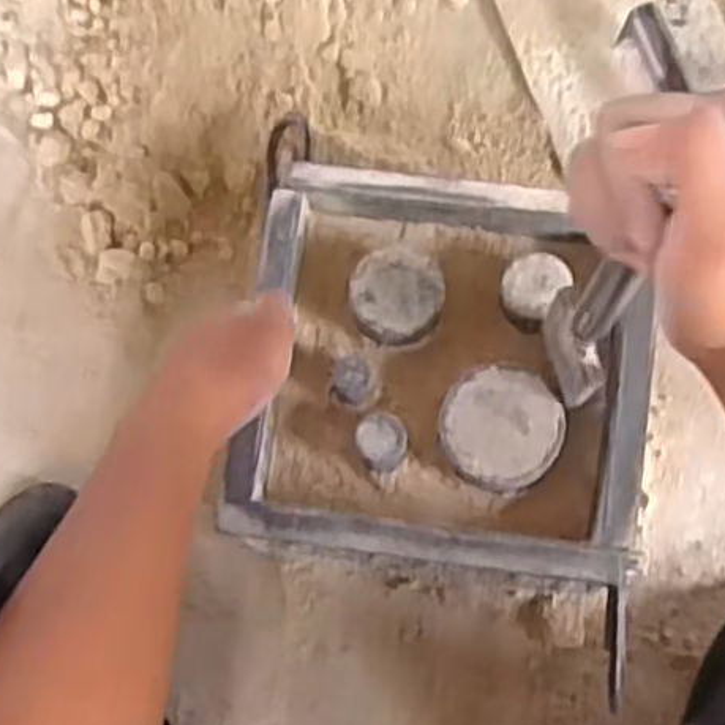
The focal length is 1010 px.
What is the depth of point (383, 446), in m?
0.604
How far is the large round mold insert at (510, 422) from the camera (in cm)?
62.2
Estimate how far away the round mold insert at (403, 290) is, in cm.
63.9
